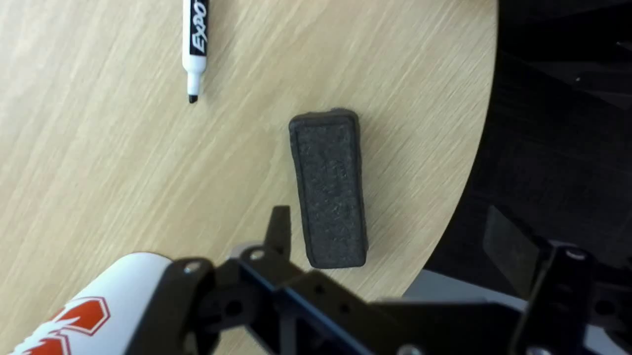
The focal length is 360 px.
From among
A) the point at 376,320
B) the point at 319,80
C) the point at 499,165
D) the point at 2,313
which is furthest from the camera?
the point at 499,165

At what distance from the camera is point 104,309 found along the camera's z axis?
10.80 inches

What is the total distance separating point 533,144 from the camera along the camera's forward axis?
1047 millimetres

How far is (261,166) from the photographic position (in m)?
0.303

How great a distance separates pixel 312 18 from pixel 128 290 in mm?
261

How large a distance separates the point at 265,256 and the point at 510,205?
1159mm

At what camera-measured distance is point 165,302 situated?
0.093m

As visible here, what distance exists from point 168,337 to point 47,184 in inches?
12.88

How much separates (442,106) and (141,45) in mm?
238

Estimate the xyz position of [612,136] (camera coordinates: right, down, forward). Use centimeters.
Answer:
(82.8, -11.9, 102.4)

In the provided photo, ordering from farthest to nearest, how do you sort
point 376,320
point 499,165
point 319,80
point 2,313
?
point 499,165, point 2,313, point 319,80, point 376,320

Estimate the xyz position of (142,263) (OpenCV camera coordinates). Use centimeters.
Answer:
(-15.9, 7.7, 32.8)

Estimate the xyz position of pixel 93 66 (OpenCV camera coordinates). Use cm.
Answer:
(-18.1, -9.1, 29.2)

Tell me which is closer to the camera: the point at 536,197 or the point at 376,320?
the point at 376,320

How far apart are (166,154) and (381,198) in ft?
0.609

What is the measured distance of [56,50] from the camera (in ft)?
0.957

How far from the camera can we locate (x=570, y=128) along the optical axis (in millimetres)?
1025

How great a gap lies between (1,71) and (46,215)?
0.130m

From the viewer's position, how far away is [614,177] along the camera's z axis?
1.057 meters

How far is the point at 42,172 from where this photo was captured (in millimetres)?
326

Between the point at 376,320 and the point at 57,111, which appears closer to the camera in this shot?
the point at 376,320

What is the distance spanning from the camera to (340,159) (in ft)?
0.877
